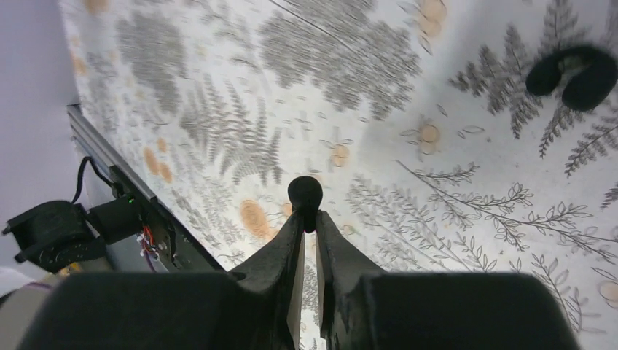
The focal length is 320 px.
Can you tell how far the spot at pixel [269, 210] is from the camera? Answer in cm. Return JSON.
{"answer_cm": 28.5}
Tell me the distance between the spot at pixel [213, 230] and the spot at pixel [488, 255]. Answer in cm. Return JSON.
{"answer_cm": 29.4}
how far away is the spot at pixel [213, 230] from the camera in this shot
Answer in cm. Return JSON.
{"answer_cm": 37.2}
